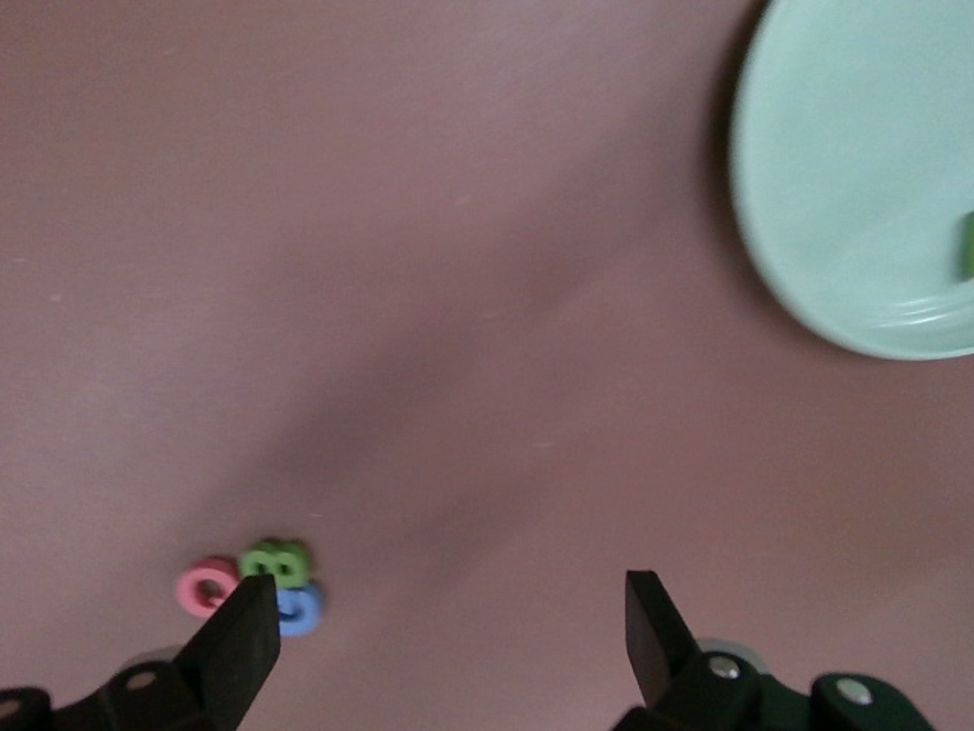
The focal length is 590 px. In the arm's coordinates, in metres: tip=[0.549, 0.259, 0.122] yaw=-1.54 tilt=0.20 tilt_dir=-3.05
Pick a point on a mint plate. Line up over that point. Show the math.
Mint plate: at (853, 200)
Where the gripper would land: (461, 408)
Error right in the image ≈ 0.176 m
Error up in the image ≈ 0.096 m
Image right, in the arm's axes = (cos(yaw), sin(yaw)) = (cos(-1.54), sin(-1.54)) = (0.031, -1.000)
Image up, in the arm's axes = (-sin(yaw), cos(yaw)) = (1.000, 0.031)
Move = error right * image right + error up * image up = 0.176 * (0.031, -1.000) + 0.096 * (1.000, 0.031) = (0.101, -0.173) m
Target = tip + move = (0.549, 0.259) + (0.101, -0.173) = (0.650, 0.086) m
Distance to move = sqrt(0.101^2 + (-0.173)^2) = 0.200 m
Lined up before moving (within 0.02 m)? 0.200 >= 0.02, so no
